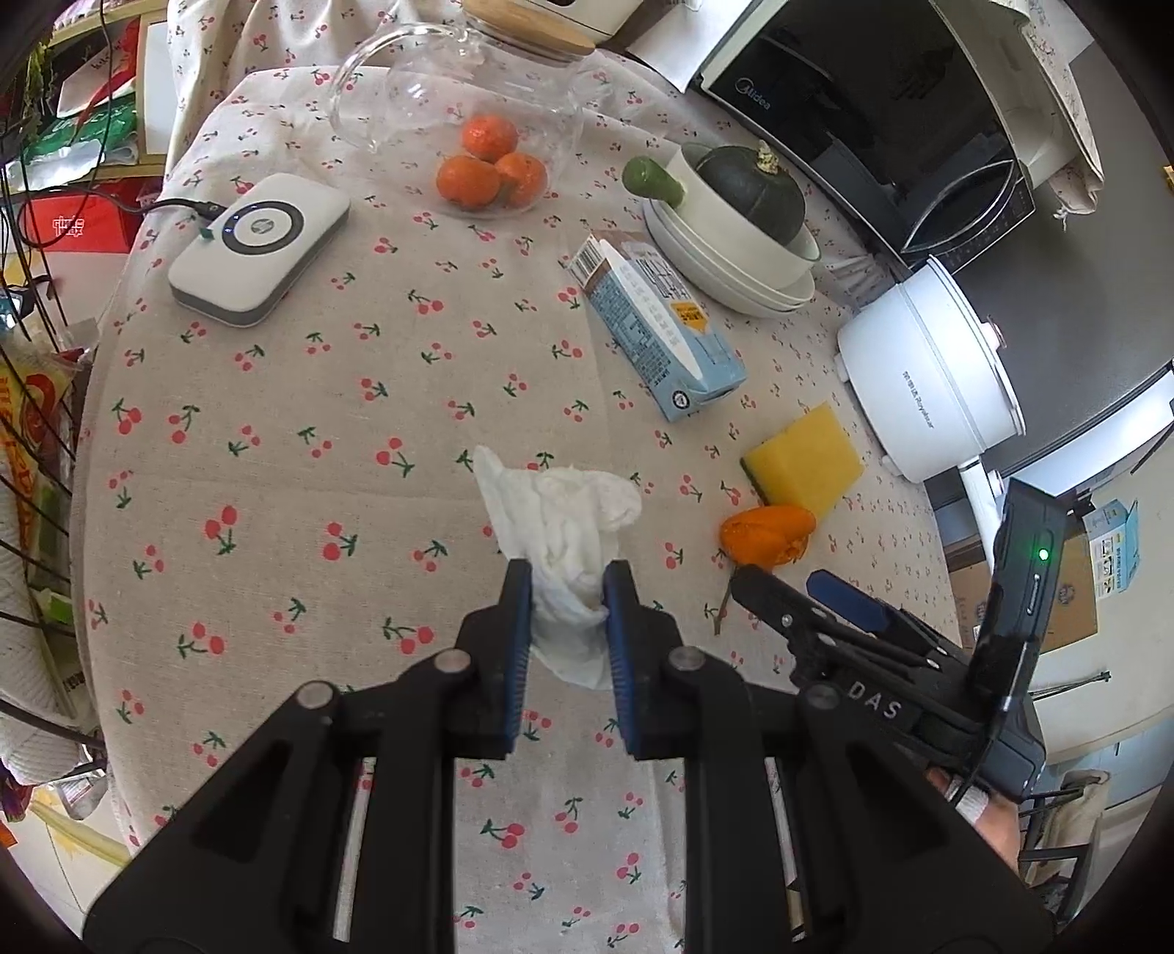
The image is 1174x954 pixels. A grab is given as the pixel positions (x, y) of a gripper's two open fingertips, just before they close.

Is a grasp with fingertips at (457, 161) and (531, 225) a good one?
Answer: Yes

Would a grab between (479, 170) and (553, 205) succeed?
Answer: Yes

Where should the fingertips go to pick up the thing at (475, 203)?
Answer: [[434, 200], [547, 195]]

